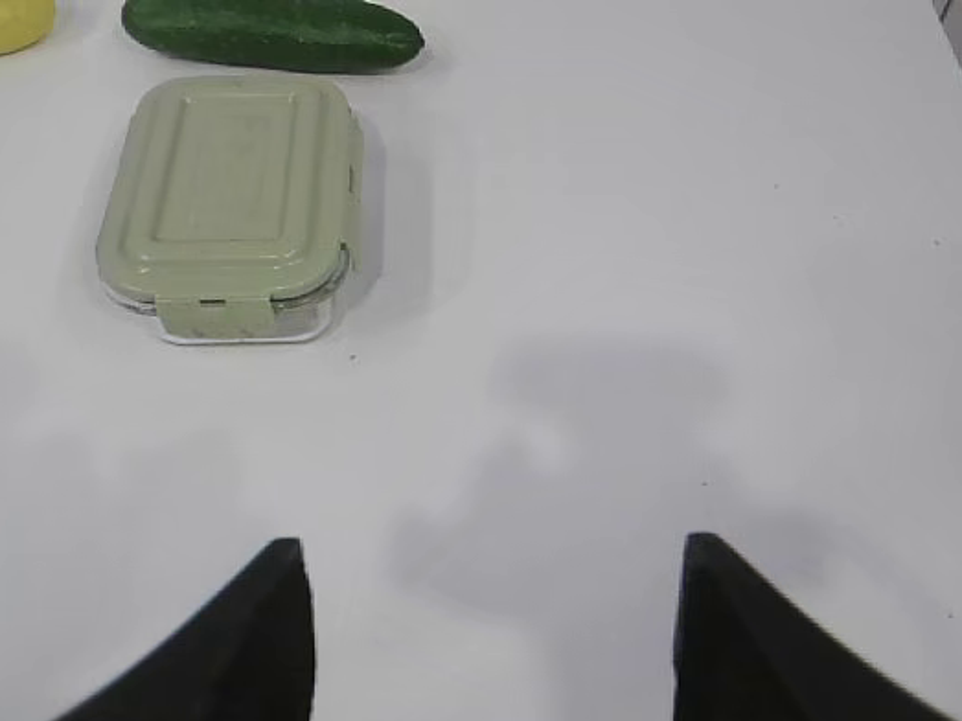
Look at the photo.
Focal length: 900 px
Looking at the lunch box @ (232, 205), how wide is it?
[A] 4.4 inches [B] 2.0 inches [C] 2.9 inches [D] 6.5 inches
A
